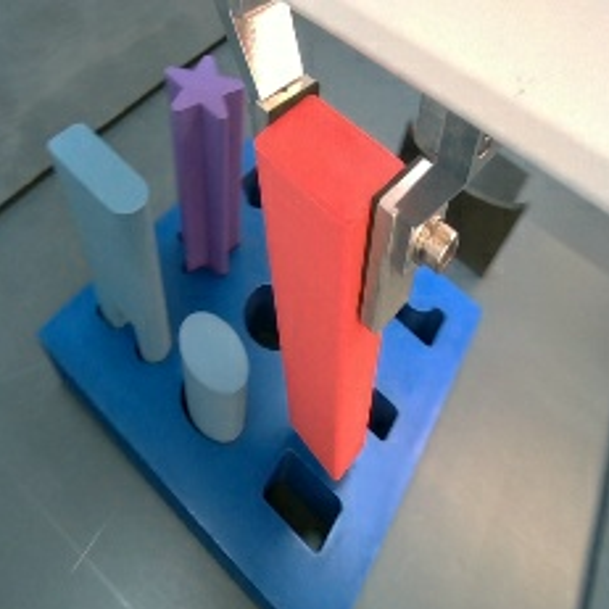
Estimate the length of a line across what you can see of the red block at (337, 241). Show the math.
Actual size ≈ 14.8 cm
Endpoints: (323, 102), (360, 448)
Apparent size = sqrt((360 - 323)^2 + (448 - 102)^2) = 348 px
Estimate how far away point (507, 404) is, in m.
0.359
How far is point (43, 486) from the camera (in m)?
0.270
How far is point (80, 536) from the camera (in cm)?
26.3
